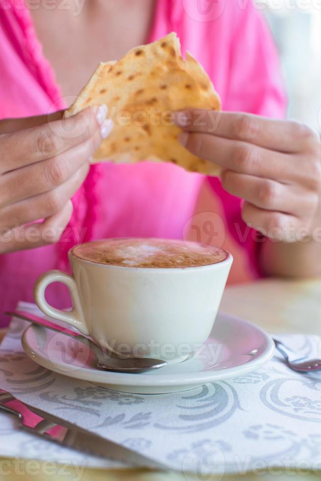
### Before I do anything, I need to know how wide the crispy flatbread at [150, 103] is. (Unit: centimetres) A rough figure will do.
about 11 cm

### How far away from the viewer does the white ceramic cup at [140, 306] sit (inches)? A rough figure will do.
about 17 in

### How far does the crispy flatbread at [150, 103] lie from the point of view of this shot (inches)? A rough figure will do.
about 23 in

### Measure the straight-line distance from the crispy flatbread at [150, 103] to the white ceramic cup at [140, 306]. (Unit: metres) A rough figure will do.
about 0.22 m

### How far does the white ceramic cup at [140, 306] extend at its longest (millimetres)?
about 111 mm

